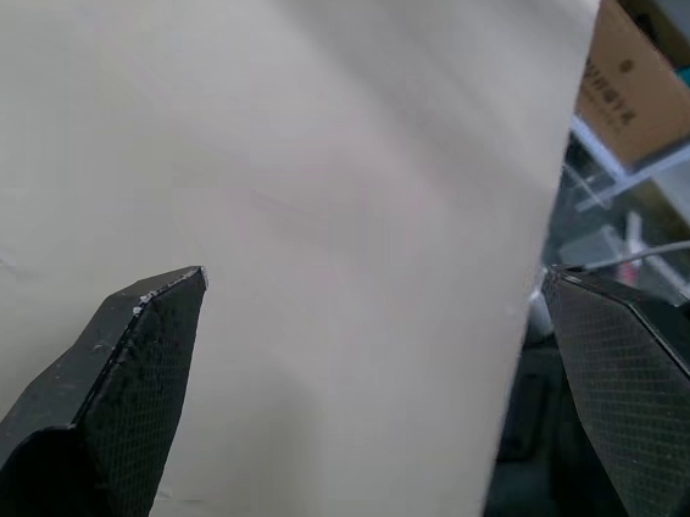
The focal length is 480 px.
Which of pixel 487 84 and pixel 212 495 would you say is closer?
pixel 212 495

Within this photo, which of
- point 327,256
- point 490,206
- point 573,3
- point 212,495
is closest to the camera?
point 212,495

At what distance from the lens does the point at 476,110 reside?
0.731 feet

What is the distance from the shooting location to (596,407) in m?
0.082

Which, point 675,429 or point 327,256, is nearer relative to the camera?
point 675,429

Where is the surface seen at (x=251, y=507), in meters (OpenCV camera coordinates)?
(-0.018, 0.049, 0.094)

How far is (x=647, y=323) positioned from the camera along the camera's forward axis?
7.0cm

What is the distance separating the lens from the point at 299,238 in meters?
0.137

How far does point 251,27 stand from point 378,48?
59 millimetres

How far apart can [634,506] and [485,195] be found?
14.3 cm

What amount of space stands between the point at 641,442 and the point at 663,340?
1.6 cm

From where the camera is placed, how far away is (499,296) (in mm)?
178

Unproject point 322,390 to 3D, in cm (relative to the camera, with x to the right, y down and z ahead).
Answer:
(-0.6, 3.3, 12.1)

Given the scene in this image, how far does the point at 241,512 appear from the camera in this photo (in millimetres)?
92

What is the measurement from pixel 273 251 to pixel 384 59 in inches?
4.40

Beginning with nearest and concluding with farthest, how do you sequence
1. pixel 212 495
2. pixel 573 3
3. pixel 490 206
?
1. pixel 212 495
2. pixel 490 206
3. pixel 573 3

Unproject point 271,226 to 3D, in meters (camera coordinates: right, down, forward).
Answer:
(-0.020, -0.009, 0.133)

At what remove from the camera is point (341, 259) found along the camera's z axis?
143mm

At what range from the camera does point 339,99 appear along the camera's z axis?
0.172 metres

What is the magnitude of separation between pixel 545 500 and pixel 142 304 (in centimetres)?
27.0

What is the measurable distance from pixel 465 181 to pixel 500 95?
75 millimetres

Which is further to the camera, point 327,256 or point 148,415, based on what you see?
point 327,256

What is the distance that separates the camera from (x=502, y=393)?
0.523 feet
